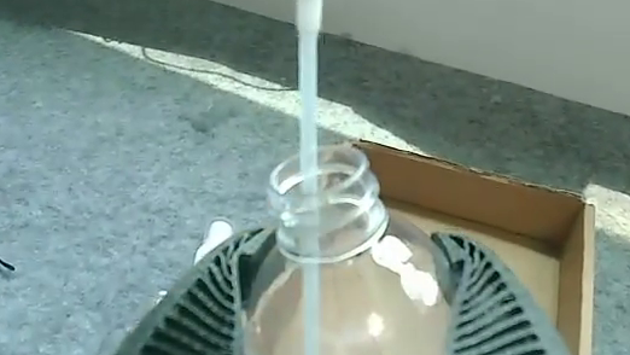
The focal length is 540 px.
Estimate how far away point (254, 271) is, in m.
0.11
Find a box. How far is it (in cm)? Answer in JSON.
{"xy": [540, 228], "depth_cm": 33.5}
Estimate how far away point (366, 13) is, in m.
0.51
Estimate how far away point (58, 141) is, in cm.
39.5
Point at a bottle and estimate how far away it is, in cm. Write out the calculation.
Location: (381, 321)
Opposite edges: (252, 283), (447, 283)
Size in the image = 447 − 252 = 195 px
True size ≈ 3.7 cm
Distance = focal length × true size / size in the image = 540 × 3.7 / 195 = 10.2 cm
